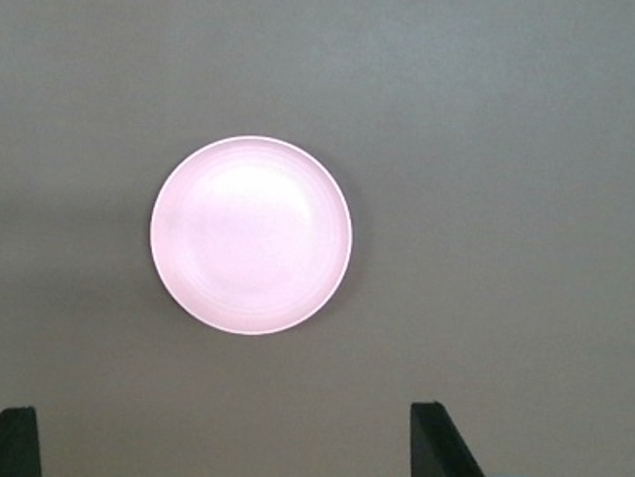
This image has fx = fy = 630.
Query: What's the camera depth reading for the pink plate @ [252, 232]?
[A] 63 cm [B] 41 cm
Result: [A]
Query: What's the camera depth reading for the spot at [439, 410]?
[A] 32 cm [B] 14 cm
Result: [B]
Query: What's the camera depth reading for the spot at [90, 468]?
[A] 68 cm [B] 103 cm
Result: [A]
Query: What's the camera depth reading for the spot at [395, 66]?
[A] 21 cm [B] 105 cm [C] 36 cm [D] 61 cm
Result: [D]
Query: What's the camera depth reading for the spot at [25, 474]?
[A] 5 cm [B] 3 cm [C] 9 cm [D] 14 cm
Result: [D]
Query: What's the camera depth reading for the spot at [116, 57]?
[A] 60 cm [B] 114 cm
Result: [A]
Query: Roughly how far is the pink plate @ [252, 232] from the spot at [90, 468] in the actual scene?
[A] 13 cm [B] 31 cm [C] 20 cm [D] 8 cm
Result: [B]
